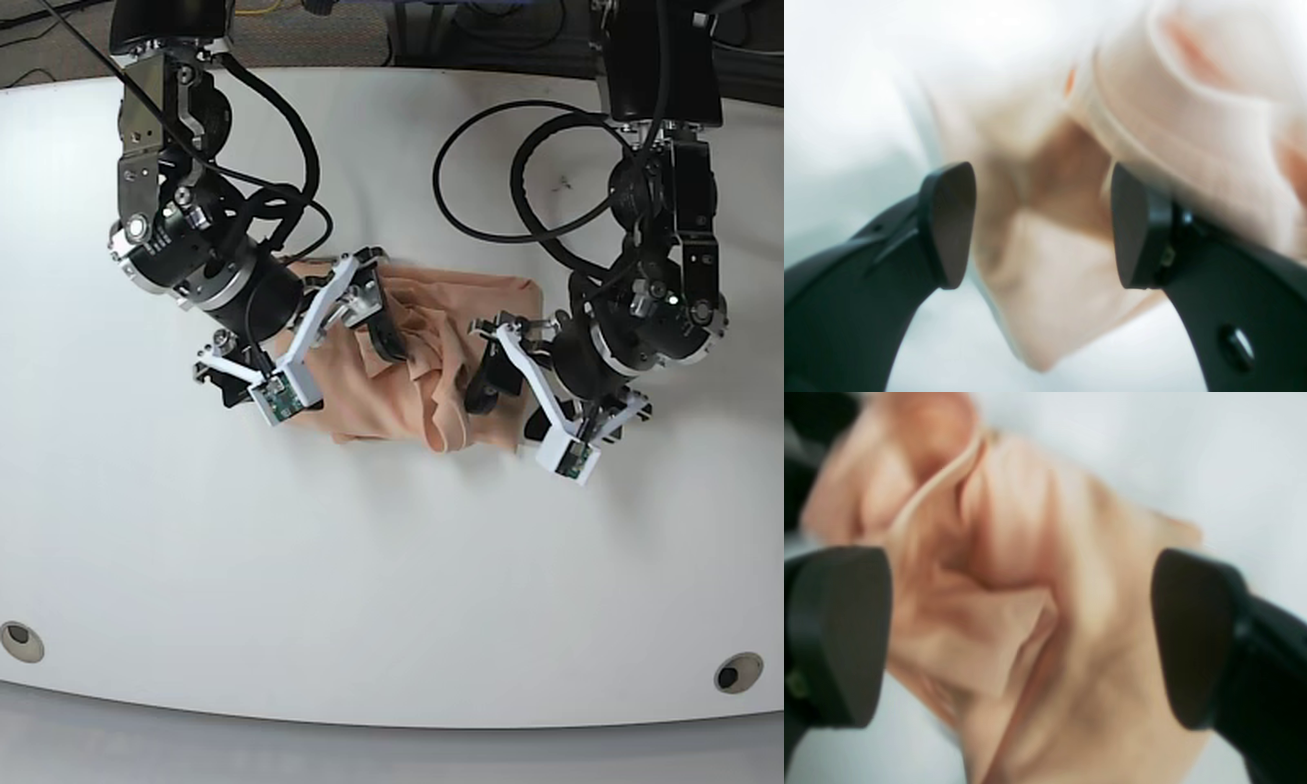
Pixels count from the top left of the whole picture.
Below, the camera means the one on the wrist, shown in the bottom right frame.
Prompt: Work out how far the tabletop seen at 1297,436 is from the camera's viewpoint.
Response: Approx. 10.6 in

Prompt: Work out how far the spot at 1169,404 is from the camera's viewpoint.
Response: Approx. 11.1 in

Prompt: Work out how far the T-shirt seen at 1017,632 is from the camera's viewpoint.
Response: Approx. 8.4 in

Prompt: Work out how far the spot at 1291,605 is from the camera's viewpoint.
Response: Approx. 9.4 in

